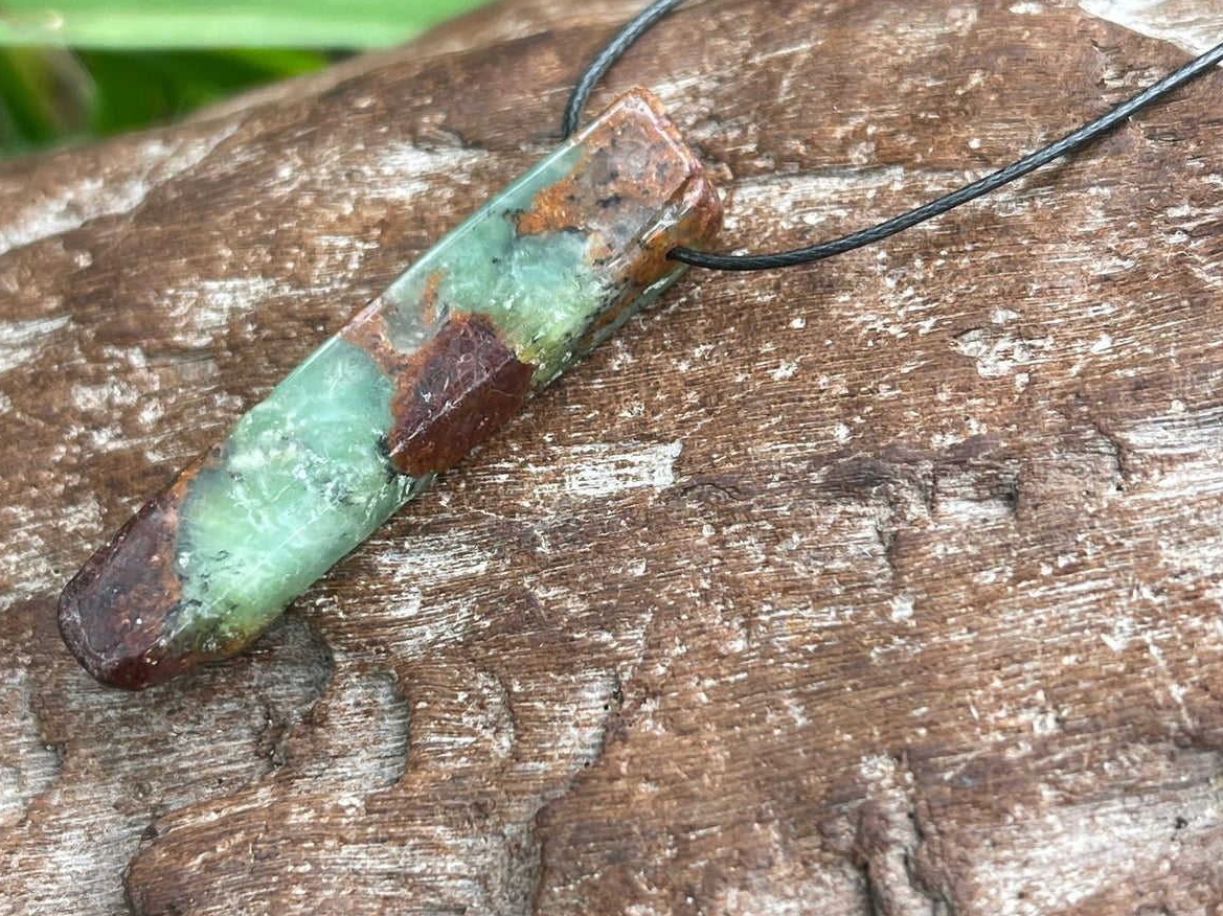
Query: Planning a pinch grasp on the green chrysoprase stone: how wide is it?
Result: Roughly 1.0 cm.
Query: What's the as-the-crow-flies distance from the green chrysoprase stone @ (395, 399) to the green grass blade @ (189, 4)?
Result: 5.5 cm
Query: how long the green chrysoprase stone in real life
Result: 4.8 cm, roughly.
